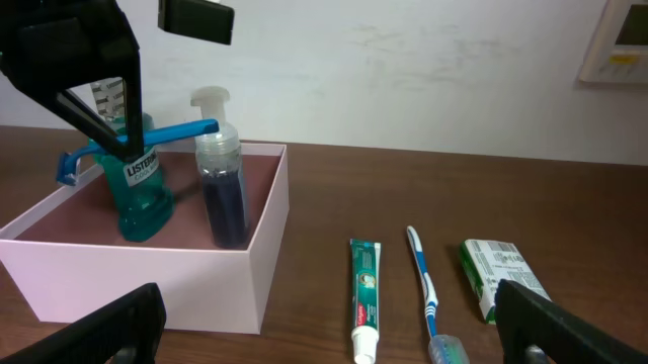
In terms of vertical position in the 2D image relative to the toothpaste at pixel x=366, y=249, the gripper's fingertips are further down.
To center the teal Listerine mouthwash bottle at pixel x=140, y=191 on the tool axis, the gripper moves 19.6 centimeters left and 8.5 centimeters down.
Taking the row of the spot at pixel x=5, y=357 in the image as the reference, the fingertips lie above it.
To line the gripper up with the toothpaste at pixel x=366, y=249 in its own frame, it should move 4.7 centimeters right and 14.4 centimeters down.
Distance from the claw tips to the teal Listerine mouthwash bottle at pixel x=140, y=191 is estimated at 32.2 centimeters.
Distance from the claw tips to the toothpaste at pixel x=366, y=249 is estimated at 26.8 centimeters.
